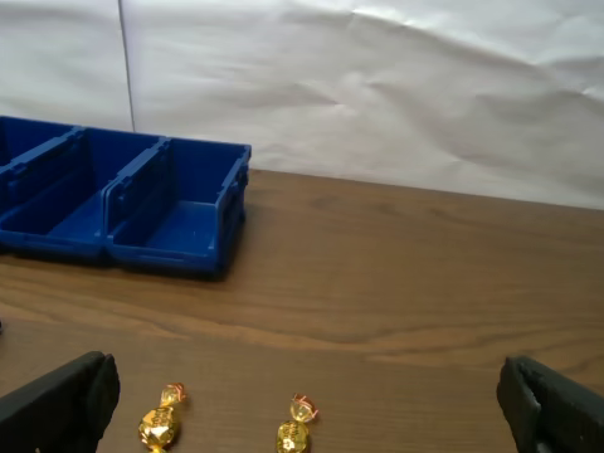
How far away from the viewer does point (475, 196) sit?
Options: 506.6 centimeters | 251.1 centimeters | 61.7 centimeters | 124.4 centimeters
61.7 centimeters
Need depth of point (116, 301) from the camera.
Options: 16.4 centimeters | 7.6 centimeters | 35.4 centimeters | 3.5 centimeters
35.4 centimeters
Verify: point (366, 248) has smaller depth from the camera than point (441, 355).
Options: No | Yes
No
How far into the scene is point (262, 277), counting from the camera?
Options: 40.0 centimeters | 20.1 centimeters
40.0 centimeters
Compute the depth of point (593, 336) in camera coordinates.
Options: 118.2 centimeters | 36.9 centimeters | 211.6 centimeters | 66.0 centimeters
36.9 centimeters
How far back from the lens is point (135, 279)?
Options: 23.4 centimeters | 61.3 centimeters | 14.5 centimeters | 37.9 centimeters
37.9 centimeters
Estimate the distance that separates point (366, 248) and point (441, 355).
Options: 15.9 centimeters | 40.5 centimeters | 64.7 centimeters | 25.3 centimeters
15.9 centimeters
